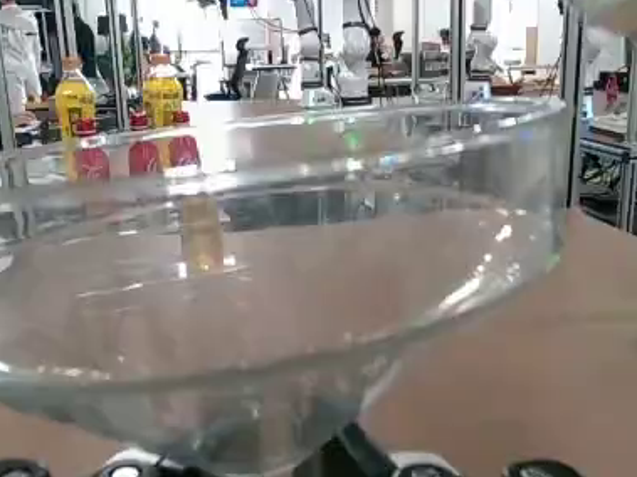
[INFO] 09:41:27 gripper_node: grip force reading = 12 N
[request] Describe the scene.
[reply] A large clear bowl fills the foreground, close to the camera, above a brown tabletop. Several bottles with red or yellow colouring stand behind it on the left. In the background is a bright workspace with metal frames, white robot arms and an office chair.
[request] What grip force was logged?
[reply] The logged grip force was 12 N.
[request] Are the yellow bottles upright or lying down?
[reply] The yellow bottles are standing upright.
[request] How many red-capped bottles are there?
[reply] There are three bottles with red caps.
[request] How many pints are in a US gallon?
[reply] There are 8 US pints in a US gallon.
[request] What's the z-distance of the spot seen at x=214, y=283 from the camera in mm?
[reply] roughly 95 mm
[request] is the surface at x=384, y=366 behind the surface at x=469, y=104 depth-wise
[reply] no
